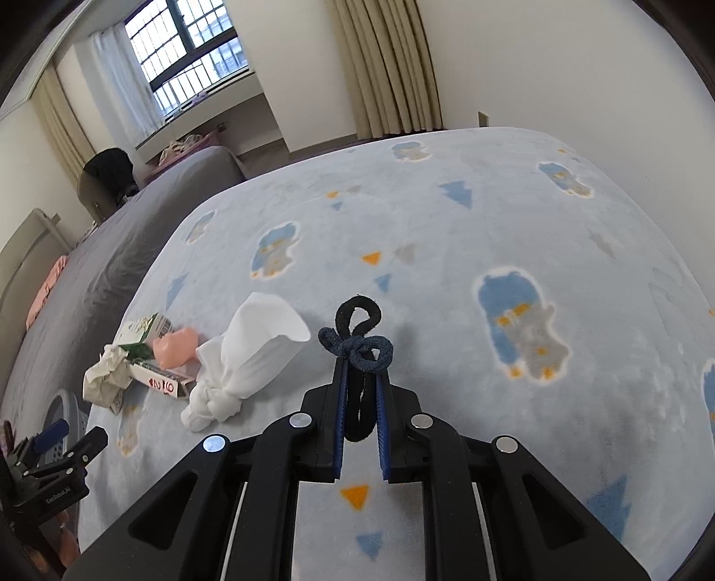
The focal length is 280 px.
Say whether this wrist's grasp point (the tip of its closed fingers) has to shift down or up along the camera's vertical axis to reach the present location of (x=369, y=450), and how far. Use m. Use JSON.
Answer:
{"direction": "down", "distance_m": 0.042}

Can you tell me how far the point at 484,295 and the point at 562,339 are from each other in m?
0.063

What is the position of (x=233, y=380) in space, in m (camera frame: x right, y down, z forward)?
(-0.076, 0.046, 0.151)

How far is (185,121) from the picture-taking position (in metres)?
1.537

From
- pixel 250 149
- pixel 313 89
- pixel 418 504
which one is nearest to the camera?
pixel 418 504

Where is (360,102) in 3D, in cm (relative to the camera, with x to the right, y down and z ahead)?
(0.8, -122.4, 133.1)

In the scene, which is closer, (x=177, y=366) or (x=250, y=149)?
(x=177, y=366)

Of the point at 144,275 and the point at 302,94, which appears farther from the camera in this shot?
the point at 302,94

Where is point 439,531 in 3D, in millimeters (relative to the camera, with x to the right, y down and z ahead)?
(16, 44, 39)

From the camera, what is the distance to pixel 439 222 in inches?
9.12

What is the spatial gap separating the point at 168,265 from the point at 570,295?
1.561 feet

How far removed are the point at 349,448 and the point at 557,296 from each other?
168mm

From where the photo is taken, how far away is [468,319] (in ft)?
0.546

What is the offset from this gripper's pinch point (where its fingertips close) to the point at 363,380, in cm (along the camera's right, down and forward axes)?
(0.1, -0.6, -2.1)

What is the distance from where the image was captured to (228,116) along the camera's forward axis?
1.838m

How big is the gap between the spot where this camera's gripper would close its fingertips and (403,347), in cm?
4.8

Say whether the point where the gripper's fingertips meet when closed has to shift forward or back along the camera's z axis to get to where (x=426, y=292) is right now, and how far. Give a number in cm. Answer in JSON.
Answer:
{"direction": "forward", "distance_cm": 6.0}

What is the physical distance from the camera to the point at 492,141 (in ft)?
1.055

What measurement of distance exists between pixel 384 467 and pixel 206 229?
1.364 ft

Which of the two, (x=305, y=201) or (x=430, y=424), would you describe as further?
(x=305, y=201)

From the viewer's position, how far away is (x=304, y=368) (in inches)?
6.96

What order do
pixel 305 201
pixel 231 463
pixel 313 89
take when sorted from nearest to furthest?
pixel 231 463 < pixel 305 201 < pixel 313 89

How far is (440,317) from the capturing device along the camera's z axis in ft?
0.568

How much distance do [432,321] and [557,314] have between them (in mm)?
88

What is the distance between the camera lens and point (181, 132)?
1607 mm

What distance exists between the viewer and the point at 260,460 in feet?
0.190

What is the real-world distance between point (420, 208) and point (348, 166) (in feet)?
0.551
